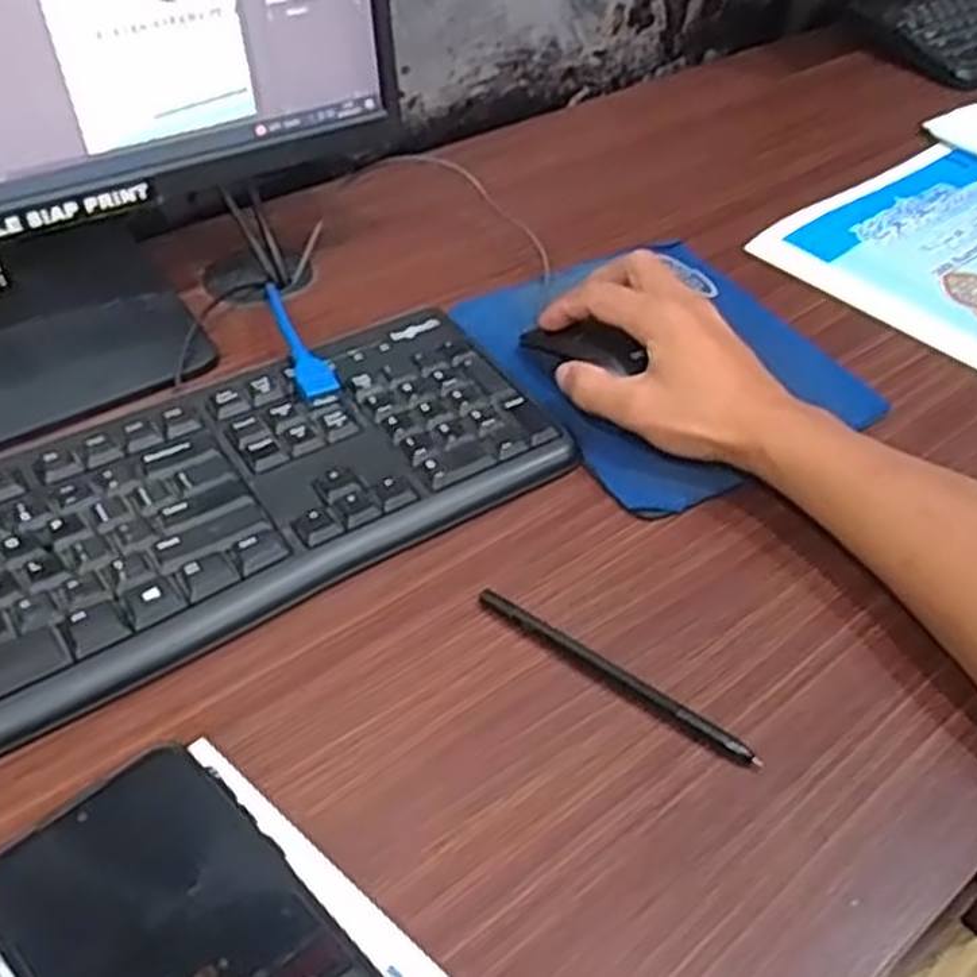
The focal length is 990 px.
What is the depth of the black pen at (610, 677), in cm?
41.7
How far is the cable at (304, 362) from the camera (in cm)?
53.3
